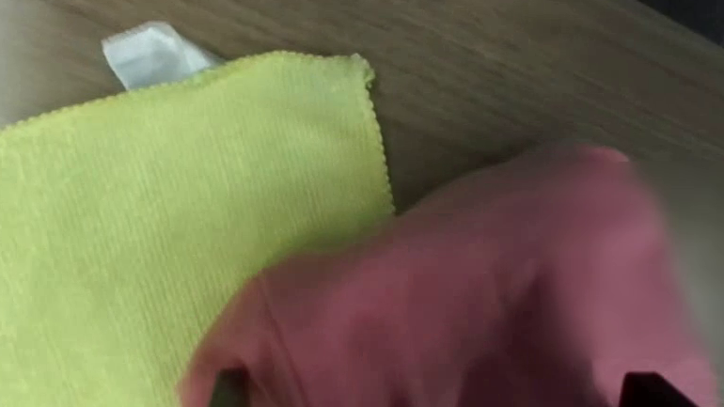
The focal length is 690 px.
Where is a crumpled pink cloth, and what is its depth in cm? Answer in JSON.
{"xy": [481, 334], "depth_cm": 16.3}
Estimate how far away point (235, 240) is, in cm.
19.3
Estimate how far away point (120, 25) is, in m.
0.185
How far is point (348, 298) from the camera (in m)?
0.156
